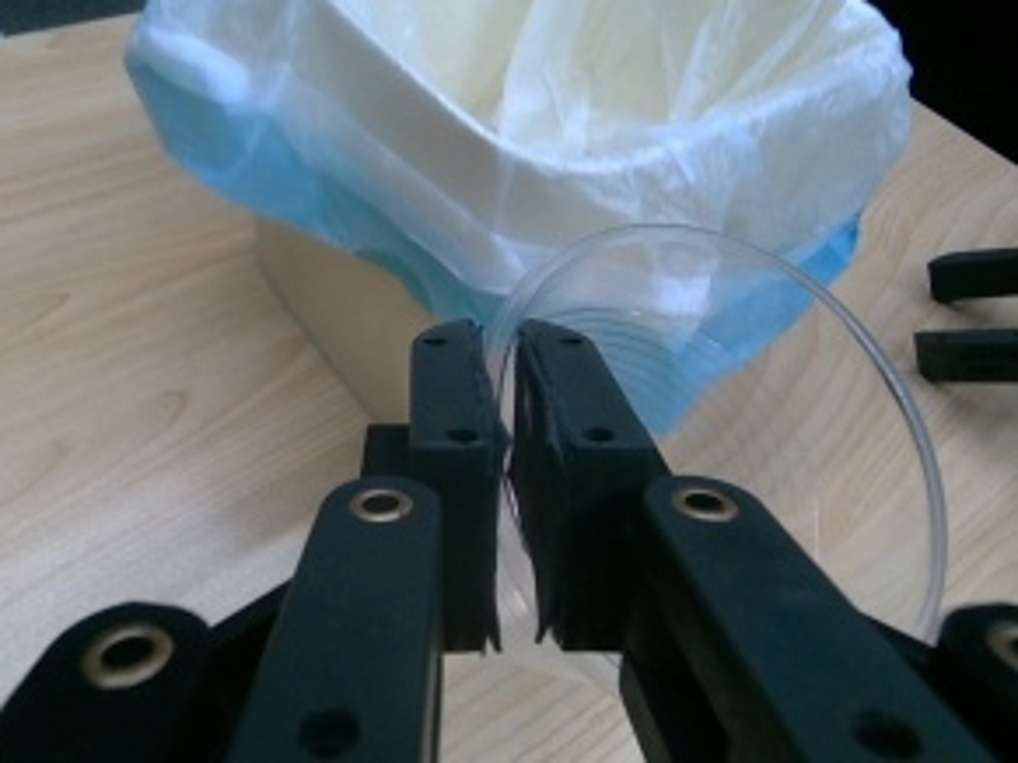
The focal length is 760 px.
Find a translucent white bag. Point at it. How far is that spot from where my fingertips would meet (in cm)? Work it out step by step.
Where the fingertips would meet: at (484, 394), depth: about 11.4 cm
Translucent white bag: at (589, 64), depth: about 30.7 cm
Ahead = object depth - fingertip depth = 30.7 - 11.4 = 19.3 cm
Right of the fingertips: about 5.9 cm
Down from the fingertips: about -12.0 cm
Straight-line distance = sqrt(ahead^2 + right^2 + down^2) = sqrt(19.3^2 + 5.9^2 + (-12.0)^2) = 23.5 cm
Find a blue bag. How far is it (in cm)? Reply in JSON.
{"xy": [204, 117], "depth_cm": 18.6}
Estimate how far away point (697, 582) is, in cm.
6.2
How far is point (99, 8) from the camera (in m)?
1.50
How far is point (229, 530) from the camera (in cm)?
24.6
